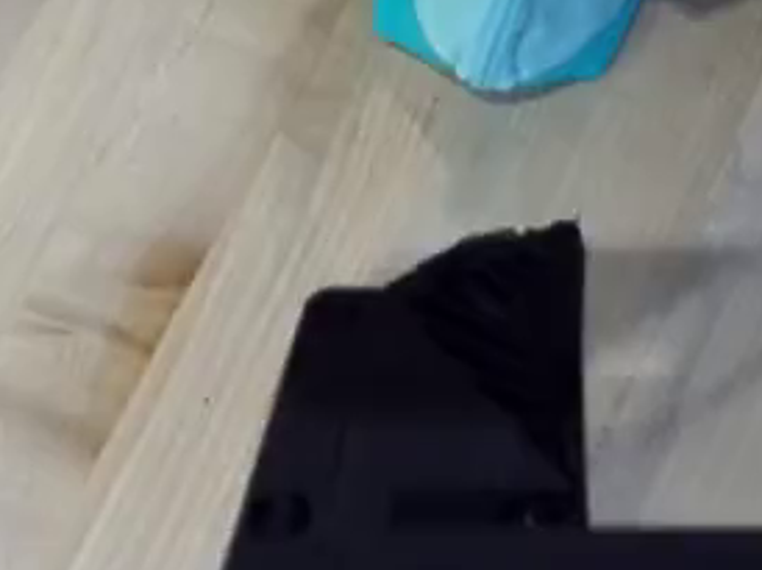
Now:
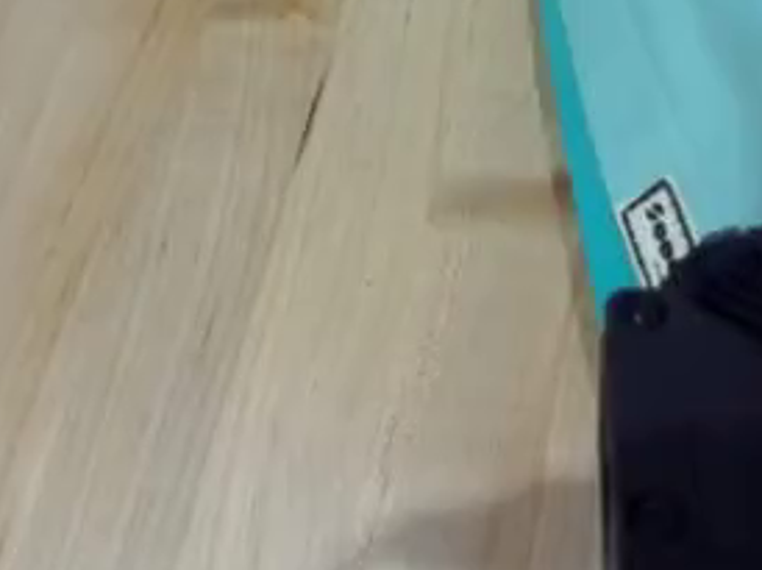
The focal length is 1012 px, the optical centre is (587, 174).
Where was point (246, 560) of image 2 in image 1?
[88, 30]
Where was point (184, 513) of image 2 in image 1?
out of view
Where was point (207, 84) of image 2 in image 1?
out of view
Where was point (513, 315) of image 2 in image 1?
out of view
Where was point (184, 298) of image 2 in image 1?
out of view
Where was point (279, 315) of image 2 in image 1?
out of view
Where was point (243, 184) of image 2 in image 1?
out of view
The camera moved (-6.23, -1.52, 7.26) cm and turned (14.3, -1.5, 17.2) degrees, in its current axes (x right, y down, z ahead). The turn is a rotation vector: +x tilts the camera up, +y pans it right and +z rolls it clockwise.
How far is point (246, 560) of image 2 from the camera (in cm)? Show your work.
Same point in image 1: (88, 30)
Lens distortion: small
Without the rotation = (88, 30) rotated by (-14.3, 1.5, -17.2) degrees = (131, 431)
Parallax in y = 431 - 560 = -129 px
Pixels from centre = 431 - 174 = 257 px
Depth = (focal length · move down - pixels from centre · move ahead) / parallax = (1012 · (-1.52) - 257 · 7.26) / (-129) = (-1538.24 - 1865.82) / (-129) = -3404.06 / (-129) = 26.4 cm
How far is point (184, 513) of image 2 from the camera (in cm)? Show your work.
Same point in image 1: out of view, so can't triangulate
Depth ≈ 27.2 cm
